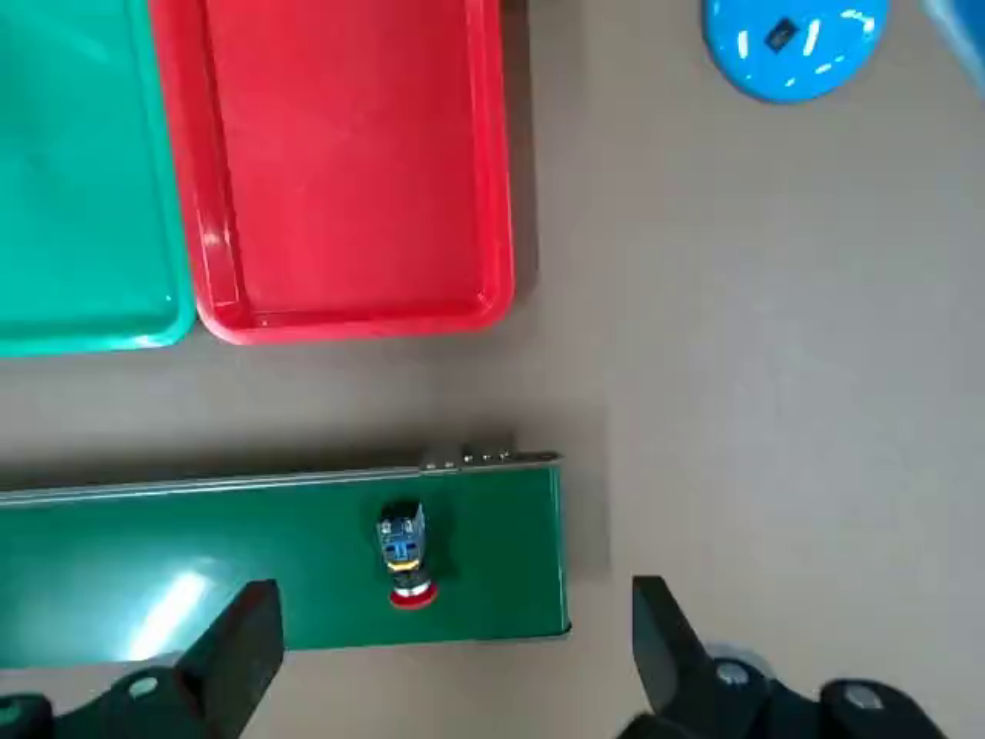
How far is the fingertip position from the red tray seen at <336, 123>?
43.7 cm.
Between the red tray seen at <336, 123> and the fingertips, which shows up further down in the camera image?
The fingertips.
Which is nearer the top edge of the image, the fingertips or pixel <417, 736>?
The fingertips.
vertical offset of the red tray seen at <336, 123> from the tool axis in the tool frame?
21.8 cm up.
